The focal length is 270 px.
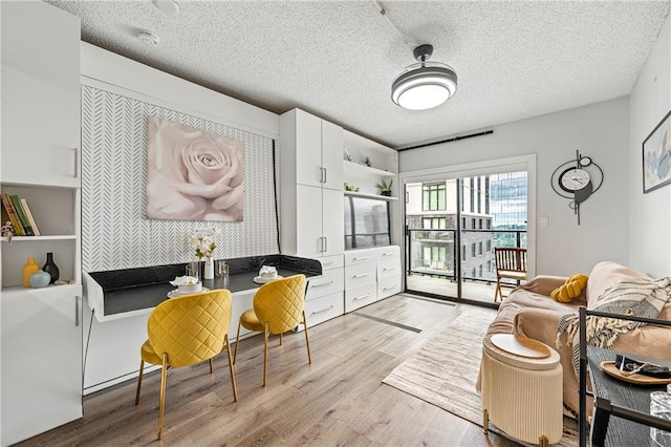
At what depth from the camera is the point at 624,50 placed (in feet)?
7.07

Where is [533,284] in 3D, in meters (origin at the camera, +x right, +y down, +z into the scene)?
(2.09, 0.65, 2.88)

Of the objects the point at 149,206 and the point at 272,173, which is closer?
the point at 149,206

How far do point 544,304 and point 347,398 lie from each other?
192 centimetres

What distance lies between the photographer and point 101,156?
2082mm

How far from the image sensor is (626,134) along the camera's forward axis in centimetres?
296

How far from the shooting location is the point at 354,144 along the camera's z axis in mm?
4324

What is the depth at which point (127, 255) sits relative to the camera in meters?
2.20

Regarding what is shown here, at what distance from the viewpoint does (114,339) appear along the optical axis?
2082 mm

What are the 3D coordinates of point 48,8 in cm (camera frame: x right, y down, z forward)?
(-169, -127, 161)

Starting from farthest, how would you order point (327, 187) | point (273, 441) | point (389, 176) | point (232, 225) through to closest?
point (389, 176), point (327, 187), point (232, 225), point (273, 441)

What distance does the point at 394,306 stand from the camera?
13.0 ft

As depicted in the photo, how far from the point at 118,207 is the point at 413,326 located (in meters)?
3.13

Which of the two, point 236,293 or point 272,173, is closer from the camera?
point 236,293

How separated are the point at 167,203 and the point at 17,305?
3.66 feet

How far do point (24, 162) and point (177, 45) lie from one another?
1.31 m

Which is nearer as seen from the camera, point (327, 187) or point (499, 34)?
point (499, 34)

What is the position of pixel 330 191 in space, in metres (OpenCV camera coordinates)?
(-0.06, -0.42, 3.54)

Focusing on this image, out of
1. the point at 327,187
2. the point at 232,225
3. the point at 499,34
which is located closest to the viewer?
the point at 499,34

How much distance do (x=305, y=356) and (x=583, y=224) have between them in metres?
3.50

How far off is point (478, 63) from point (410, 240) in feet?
10.0

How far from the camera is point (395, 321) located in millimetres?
3361

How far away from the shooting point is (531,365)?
1403 millimetres
